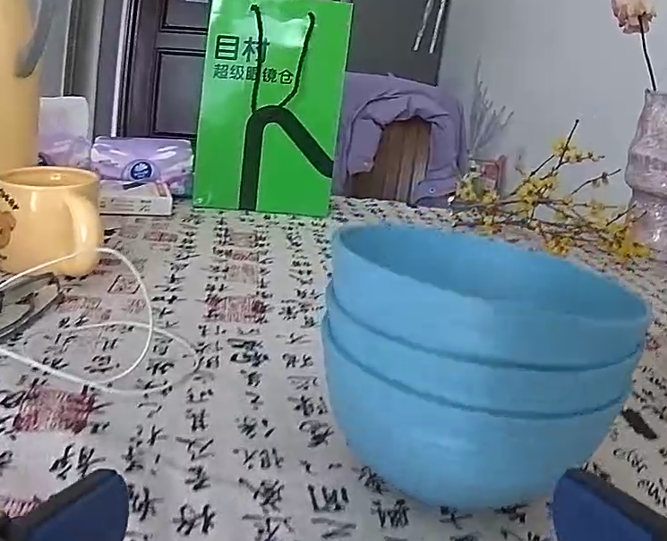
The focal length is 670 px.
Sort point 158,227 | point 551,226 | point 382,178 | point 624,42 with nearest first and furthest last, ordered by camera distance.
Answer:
point 158,227, point 551,226, point 382,178, point 624,42

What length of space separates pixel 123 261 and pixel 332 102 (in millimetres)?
349

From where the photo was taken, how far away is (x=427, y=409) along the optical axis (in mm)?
242

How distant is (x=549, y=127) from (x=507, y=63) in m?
0.500

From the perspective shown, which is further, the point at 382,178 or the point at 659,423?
the point at 382,178

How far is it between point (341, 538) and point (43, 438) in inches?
5.97

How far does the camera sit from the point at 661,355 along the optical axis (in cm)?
52.0

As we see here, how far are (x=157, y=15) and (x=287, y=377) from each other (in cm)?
488.3

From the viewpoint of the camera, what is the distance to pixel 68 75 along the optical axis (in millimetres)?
3681

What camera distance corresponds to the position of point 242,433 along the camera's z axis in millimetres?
335

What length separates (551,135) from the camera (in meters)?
2.051

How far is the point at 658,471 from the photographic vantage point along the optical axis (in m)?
0.337

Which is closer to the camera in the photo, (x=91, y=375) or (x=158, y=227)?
(x=91, y=375)

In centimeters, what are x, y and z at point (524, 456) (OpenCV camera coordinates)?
(7.3, 7.1, 24.2)

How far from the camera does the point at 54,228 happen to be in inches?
19.48

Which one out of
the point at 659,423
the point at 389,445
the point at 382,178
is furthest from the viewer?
the point at 382,178

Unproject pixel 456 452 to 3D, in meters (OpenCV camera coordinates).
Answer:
(0.046, 0.068, 0.244)

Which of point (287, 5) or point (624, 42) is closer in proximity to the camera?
point (287, 5)

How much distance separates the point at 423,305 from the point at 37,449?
0.637 feet

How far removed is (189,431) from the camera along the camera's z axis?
329 millimetres

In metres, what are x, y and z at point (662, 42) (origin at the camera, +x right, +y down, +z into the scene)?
(0.803, -0.573, 1.442)

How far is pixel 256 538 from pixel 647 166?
801 mm

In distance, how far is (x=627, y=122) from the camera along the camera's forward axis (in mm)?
1617
